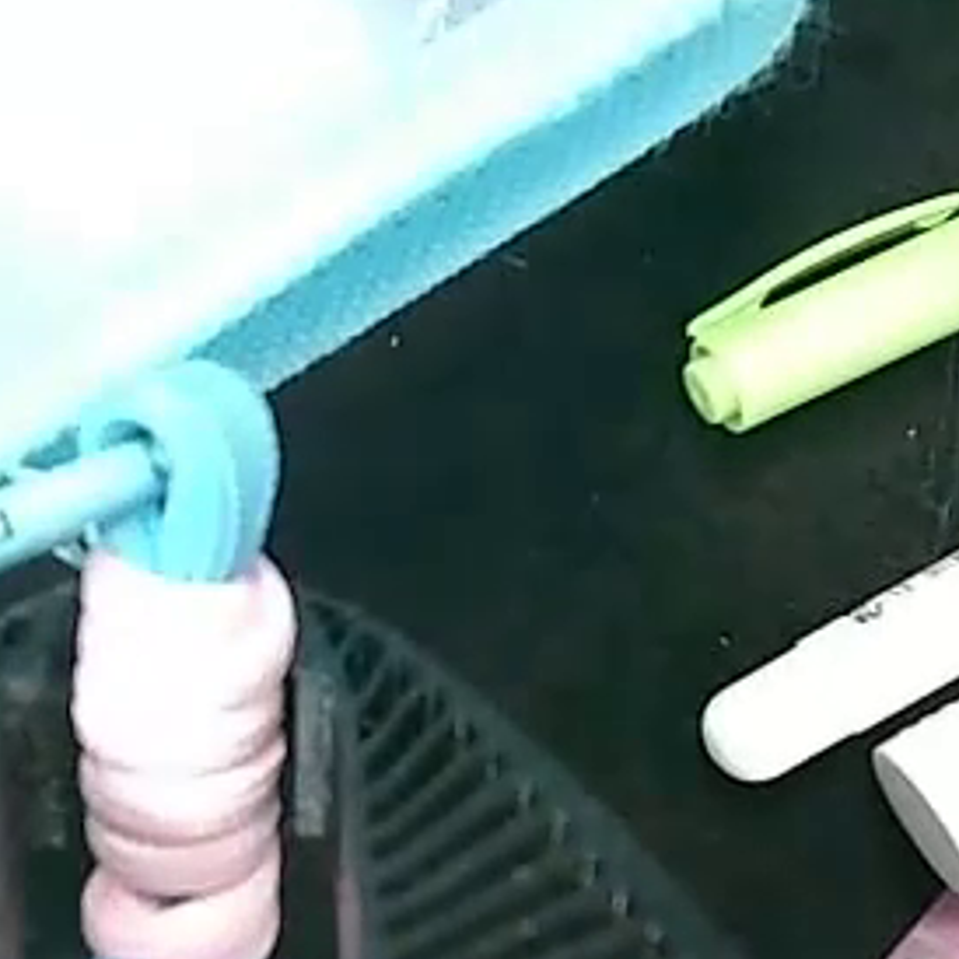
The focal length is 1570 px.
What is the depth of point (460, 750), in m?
0.11
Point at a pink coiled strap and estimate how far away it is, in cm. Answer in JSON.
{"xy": [183, 659], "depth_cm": 11.4}
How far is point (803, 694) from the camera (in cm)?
18.2
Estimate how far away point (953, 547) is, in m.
0.19
